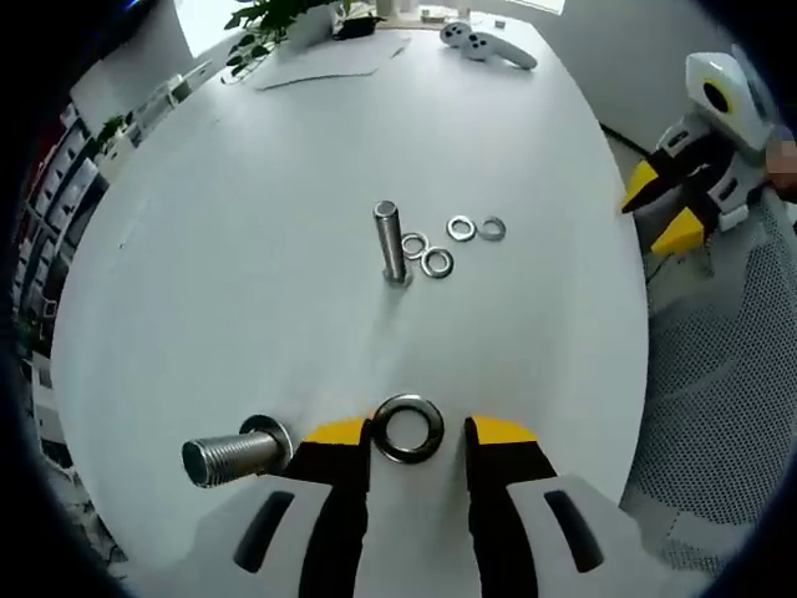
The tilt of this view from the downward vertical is 21 degrees.
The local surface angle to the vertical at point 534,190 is 90 degrees.
